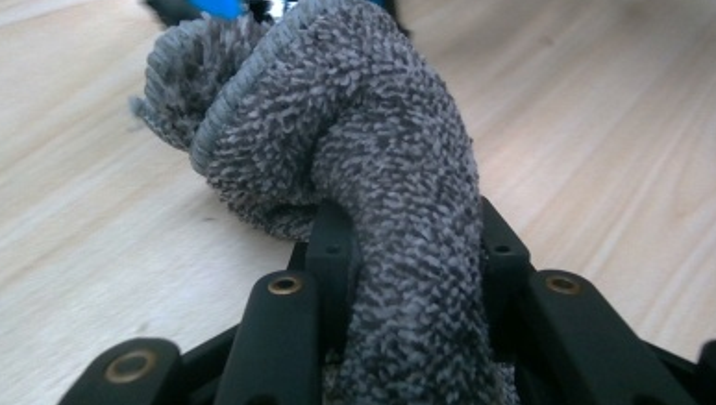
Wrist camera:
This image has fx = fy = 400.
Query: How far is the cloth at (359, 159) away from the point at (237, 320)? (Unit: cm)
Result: The distance of the cloth at (359, 159) from the point at (237, 320) is about 6.2 centimetres.
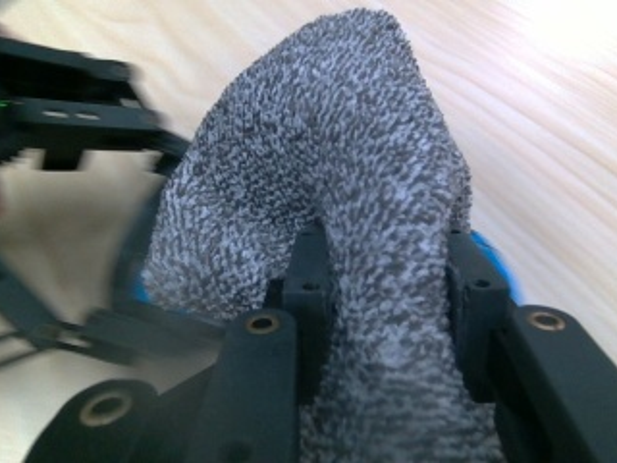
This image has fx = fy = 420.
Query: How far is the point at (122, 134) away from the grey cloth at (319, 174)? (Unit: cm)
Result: The distance of the point at (122, 134) from the grey cloth at (319, 174) is about 10.7 centimetres.
